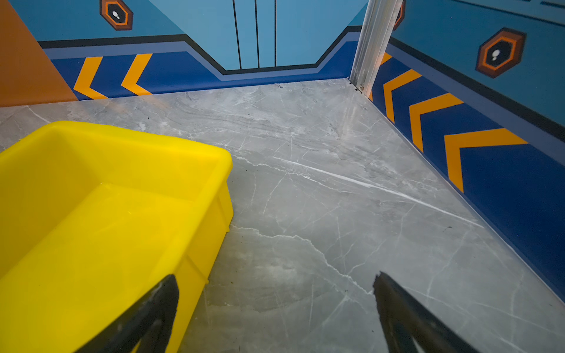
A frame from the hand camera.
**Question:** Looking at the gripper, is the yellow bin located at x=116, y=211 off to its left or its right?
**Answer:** Left.

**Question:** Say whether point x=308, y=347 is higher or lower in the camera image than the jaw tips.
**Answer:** Lower.

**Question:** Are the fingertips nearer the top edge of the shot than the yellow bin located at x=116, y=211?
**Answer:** No.

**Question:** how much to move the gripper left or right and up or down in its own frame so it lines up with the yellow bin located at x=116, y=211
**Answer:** Left: 16.1cm / down: 3.8cm.

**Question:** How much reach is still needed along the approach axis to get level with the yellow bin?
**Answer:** 10.4cm.

